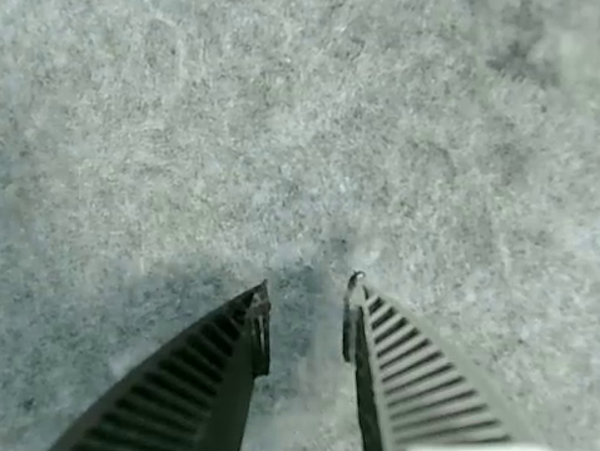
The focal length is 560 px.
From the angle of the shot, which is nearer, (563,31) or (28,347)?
(563,31)

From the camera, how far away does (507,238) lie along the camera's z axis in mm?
126

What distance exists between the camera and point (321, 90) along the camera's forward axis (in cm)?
13.2

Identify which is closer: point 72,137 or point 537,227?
point 537,227

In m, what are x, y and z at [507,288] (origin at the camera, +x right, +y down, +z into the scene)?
(0.046, 0.014, 0.127)

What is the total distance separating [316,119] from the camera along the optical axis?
0.133 meters

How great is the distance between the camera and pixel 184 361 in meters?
0.103

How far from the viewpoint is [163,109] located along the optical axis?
0.459 feet

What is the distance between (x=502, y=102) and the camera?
0.124m

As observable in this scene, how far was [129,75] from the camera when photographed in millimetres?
141

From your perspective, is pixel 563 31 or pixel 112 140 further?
pixel 112 140

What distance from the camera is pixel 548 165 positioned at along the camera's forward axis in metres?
0.123

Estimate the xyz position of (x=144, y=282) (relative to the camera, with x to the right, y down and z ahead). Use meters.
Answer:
(-0.040, 0.015, 0.145)

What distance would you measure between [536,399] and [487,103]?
0.067 meters

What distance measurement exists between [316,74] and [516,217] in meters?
0.056

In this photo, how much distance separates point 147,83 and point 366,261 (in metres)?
0.070

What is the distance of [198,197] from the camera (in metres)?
0.140

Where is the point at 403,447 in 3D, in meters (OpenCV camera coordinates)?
(0.014, 0.031, 0.079)

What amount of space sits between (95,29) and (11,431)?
4.34 inches

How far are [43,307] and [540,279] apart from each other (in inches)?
4.90
